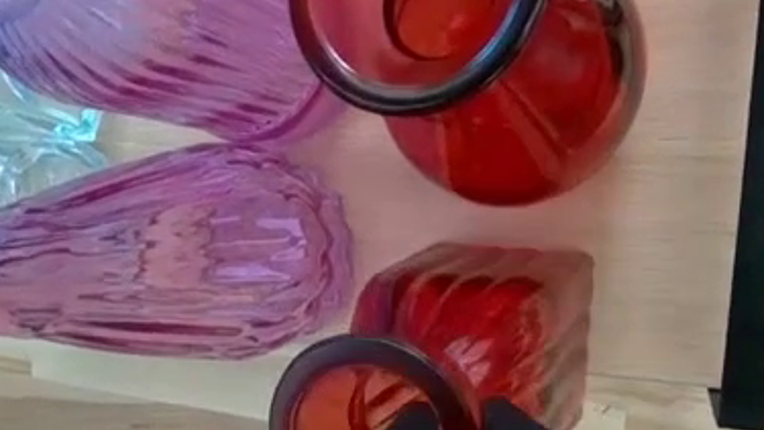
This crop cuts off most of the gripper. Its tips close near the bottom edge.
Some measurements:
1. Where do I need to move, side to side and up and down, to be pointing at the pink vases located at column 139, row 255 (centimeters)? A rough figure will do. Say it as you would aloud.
Left by seven centimetres, then up by one centimetre
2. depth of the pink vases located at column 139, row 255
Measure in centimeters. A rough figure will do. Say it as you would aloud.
Sixteen centimetres
